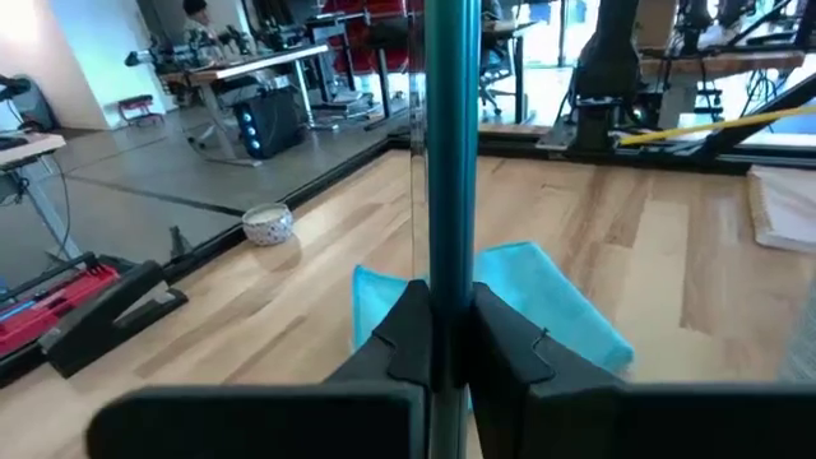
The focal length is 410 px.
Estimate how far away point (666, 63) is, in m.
1.963
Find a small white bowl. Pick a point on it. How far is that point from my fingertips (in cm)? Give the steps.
Where the fingertips would meet: pixel (449, 305), depth ≈ 11.0 cm
Small white bowl: pixel (268, 226), depth ≈ 55.3 cm
Ahead = object depth − fingertip depth = 55.3 − 11.0 = 44.3 cm
Right of the fingertips ≈ -20.1 cm
Down from the fingertips ≈ -2.9 cm
Distance = √(ahead² + right² + down²) = √(44.3² + (-20.1)² + (-2.9)²) = 48.7 cm
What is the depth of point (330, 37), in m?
4.356
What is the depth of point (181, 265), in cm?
51.3
